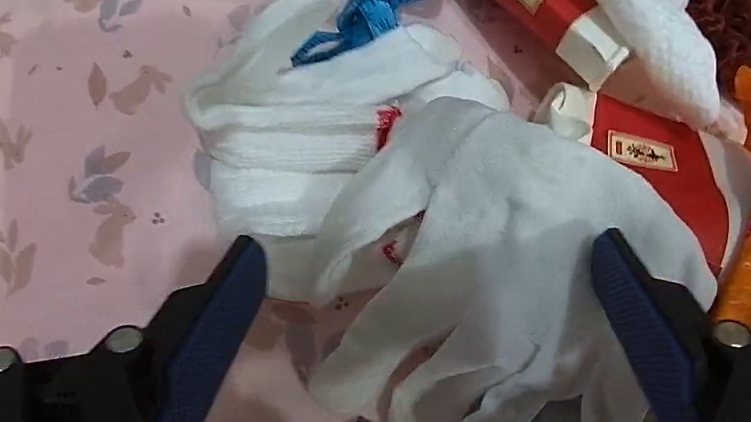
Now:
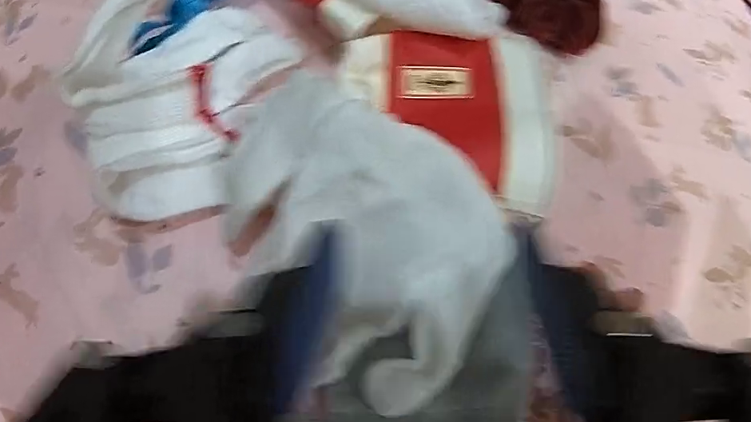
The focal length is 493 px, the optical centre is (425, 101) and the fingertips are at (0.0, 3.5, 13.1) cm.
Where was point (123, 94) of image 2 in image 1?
[274, 122]
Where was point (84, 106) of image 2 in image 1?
[218, 129]
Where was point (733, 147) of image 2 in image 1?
out of view
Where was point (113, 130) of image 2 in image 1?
[253, 163]
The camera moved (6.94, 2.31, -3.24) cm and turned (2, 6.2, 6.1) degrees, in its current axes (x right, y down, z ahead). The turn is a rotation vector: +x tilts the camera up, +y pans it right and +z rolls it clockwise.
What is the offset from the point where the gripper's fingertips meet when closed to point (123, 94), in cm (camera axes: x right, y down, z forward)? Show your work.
Match in image 1: (274, 122)
Lens distortion: too large to triangulate
Depth by eye ≈ 17.1 cm
Right of the camera ≈ -12.2 cm
Down from the camera ≈ -0.3 cm
Offset = (right, down, depth) − fingertips = (-12.2, -0.3, 17.1) − (0.0, 3.5, 13.1) = (-12.2, -3.8, 4.0) cm
Between the fingers? no
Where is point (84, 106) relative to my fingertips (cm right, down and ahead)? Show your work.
Match in image 1: (218, 129)
Lens distortion: too large to triangulate
Depth by eye ≈ 16.6 cm
Right of the camera ≈ -14.0 cm
Down from the camera ≈ 0.2 cm
Offset = (right, down, depth) − fingertips = (-14.0, 0.2, 16.6) − (0.0, 3.5, 13.1) = (-14.0, -3.3, 3.5) cm
Between the fingers? no
